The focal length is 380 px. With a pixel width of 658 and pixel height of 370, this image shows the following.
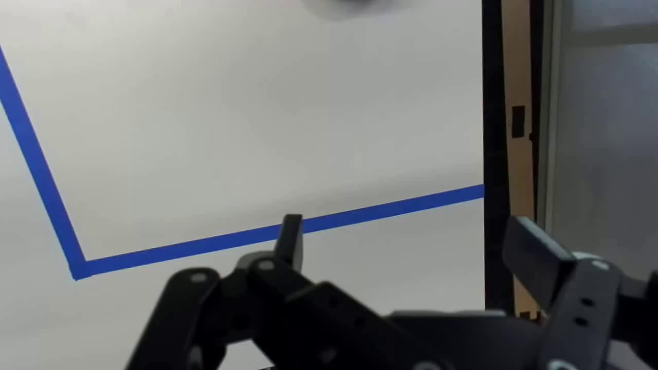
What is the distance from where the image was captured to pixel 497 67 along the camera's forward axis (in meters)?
1.36

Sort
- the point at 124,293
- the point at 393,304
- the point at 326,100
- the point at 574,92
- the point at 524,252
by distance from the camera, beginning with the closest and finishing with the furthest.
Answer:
the point at 524,252
the point at 326,100
the point at 124,293
the point at 393,304
the point at 574,92

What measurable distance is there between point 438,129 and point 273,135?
0.24 meters

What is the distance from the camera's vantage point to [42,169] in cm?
49.3

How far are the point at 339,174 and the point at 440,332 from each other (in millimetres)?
473

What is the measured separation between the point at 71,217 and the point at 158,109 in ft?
0.65

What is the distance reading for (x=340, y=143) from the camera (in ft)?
1.79

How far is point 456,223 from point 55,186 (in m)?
0.59

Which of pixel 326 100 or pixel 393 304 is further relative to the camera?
pixel 393 304

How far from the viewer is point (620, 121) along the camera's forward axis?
3.722ft

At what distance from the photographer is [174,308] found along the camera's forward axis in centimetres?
9.5

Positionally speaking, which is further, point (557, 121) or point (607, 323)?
point (557, 121)

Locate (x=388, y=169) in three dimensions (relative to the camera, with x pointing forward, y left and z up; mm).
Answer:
(569, -85, 26)

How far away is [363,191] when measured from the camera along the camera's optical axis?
574 mm

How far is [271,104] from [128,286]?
347 millimetres

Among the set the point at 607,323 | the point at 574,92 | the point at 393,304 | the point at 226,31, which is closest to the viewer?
the point at 607,323

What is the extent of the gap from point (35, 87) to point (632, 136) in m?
1.40

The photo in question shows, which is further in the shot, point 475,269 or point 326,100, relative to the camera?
point 475,269

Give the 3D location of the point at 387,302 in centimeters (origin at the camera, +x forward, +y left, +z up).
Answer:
(64.8, -9.6, -19.9)

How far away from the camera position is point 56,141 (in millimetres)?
485

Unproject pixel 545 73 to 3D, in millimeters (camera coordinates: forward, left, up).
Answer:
(1338, -758, 401)

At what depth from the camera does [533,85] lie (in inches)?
54.72

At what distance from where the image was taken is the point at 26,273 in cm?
53.5
